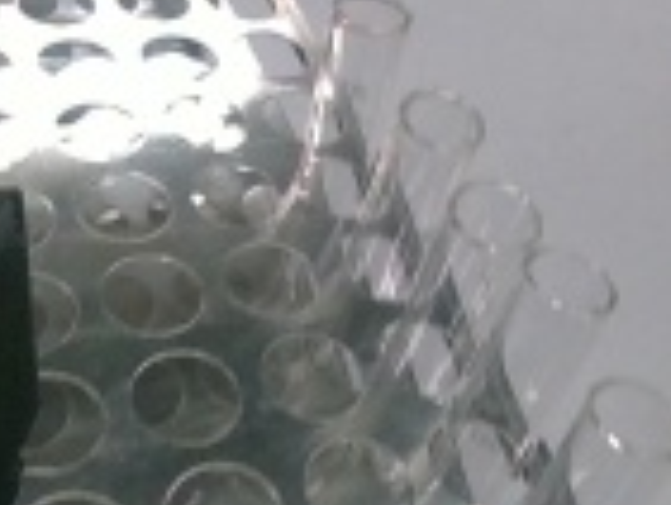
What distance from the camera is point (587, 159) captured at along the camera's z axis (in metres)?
0.373

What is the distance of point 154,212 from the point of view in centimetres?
20.6

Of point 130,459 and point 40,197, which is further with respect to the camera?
point 40,197

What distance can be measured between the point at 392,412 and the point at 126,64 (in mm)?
106

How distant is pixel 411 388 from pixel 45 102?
0.331ft

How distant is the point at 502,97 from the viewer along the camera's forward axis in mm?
388

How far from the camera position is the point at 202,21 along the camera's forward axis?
0.833 feet

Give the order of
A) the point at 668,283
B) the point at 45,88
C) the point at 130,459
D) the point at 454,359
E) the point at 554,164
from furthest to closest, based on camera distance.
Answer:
the point at 554,164 > the point at 668,283 > the point at 45,88 > the point at 454,359 > the point at 130,459

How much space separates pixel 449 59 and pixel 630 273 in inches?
4.49

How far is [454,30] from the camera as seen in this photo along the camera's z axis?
0.413 m

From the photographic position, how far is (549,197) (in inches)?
13.98

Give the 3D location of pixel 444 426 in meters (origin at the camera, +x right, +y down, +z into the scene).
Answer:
(0.019, 0.031, 0.185)

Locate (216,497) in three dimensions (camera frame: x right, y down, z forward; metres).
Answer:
(-0.019, 0.039, 0.164)

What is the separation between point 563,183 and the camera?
362mm

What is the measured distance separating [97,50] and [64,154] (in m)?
0.038

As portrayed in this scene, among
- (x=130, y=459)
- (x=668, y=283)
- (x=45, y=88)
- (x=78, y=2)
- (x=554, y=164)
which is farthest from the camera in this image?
(x=554, y=164)

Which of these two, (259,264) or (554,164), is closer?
(259,264)

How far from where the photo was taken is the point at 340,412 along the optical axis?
0.595ft

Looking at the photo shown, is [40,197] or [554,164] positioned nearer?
[40,197]

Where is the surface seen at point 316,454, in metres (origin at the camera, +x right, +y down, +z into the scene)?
(-0.003, 0.034, 0.174)

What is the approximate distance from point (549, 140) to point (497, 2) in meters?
0.087

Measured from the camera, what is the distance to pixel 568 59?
1.367 ft

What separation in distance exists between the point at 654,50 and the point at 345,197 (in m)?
0.263
